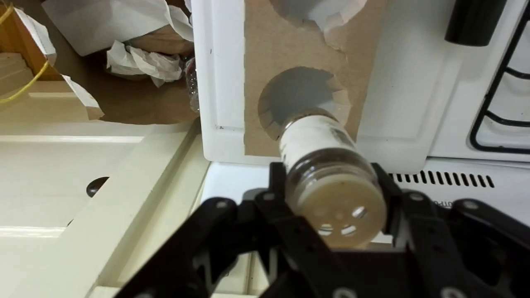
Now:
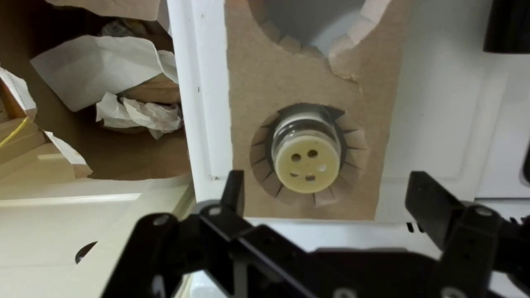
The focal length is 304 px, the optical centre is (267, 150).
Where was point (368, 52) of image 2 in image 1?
[354, 32]
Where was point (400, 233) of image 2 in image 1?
hidden
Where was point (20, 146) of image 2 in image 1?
[8, 86]
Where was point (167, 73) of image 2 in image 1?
[175, 27]
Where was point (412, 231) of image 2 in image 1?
hidden
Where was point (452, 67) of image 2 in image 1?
[422, 44]
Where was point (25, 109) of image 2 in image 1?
[45, 54]
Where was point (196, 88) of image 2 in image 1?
[209, 50]
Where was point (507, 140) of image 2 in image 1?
[460, 108]
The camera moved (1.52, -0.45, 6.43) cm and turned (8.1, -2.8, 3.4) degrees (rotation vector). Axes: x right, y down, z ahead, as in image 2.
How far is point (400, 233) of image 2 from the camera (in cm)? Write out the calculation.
Same point in image 1: hidden, so can't triangulate
Depth ≈ 33.1 cm
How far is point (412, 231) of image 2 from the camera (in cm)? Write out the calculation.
Same point in image 1: hidden, so can't triangulate
Depth ≈ 33.1 cm
